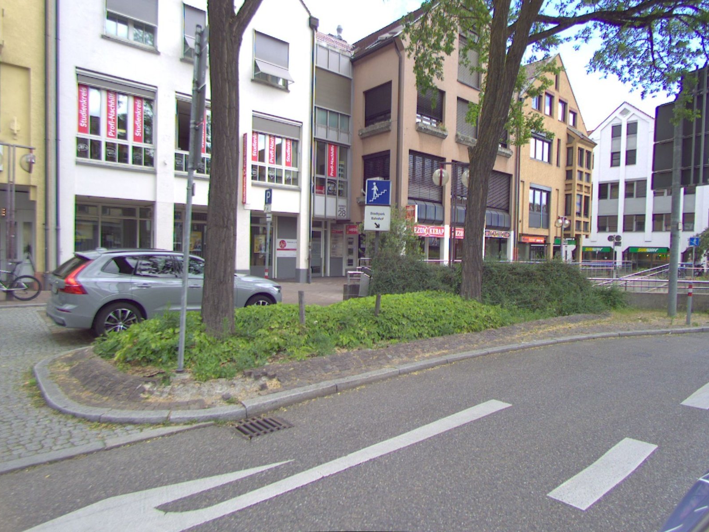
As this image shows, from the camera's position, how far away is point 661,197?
42475mm

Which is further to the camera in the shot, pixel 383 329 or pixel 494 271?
pixel 494 271

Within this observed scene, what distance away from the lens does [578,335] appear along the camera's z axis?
836cm

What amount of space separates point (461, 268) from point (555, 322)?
2.26 metres

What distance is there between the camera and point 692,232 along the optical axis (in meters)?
40.7

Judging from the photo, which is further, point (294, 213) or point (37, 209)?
point (294, 213)

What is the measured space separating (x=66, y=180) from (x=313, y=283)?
33.5 feet

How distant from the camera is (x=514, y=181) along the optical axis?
27.1m

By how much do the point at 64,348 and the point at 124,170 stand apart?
9.83 m

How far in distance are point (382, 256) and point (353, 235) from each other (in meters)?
13.0

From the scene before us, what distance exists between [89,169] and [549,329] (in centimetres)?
1484

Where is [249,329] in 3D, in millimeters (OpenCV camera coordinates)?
(-1479, 868, 6262)

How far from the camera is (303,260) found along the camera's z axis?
2038 centimetres

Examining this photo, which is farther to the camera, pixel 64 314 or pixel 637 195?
pixel 637 195

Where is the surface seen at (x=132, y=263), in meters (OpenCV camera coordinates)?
(-4.15, -0.06, 8.30)

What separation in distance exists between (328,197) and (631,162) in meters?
37.0

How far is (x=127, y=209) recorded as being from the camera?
21.0 meters

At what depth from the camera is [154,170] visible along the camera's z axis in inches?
636

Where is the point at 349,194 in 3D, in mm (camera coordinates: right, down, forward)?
(-252, -3672, 23594)

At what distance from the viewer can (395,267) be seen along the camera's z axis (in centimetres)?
1247

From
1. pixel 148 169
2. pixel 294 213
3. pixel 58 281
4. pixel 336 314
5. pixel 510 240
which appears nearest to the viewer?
pixel 336 314

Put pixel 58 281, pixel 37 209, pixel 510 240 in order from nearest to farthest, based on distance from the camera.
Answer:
pixel 58 281 → pixel 37 209 → pixel 510 240

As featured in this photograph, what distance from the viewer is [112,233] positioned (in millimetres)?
21197
